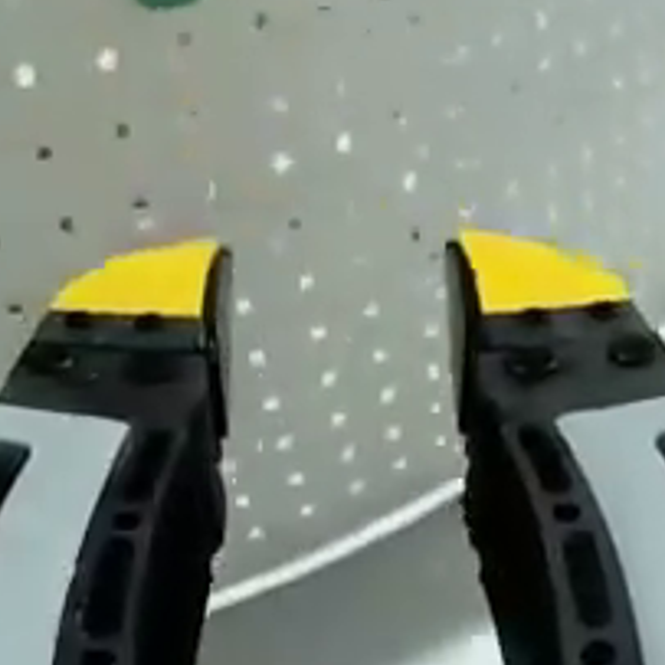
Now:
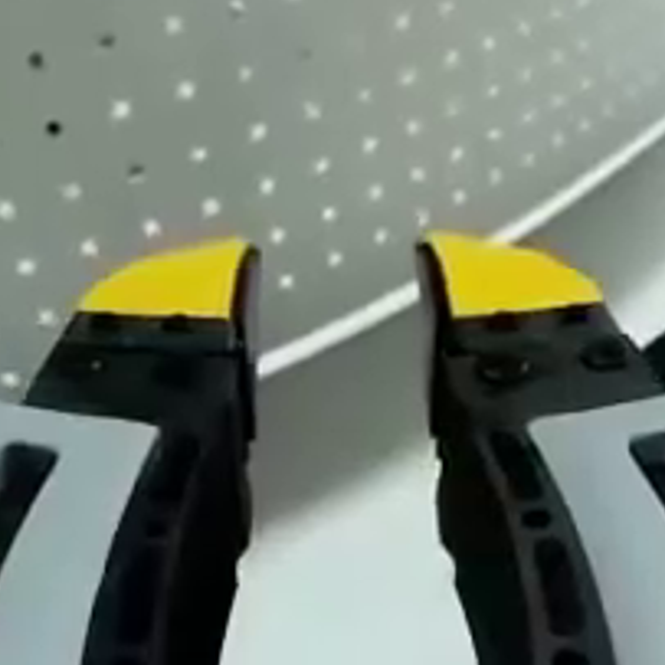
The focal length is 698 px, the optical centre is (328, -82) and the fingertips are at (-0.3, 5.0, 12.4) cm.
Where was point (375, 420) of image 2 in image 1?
[394, 627]
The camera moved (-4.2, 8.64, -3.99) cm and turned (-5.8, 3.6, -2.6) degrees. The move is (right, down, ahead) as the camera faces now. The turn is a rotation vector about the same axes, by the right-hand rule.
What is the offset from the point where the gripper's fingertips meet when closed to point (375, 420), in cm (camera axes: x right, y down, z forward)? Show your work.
In image 1: (394, 627)
Lens distortion: too large to triangulate
Depth ≈ 23.9 cm
Right of the camera ≈ 2.0 cm
Down from the camera ≈ 21.3 cm
Offset = (right, down, depth) - fingertips = (2.0, 21.3, 23.9) - (-0.3, 5.0, 12.4) = (2.3, 16.3, 11.5) cm
Between the fingers? no
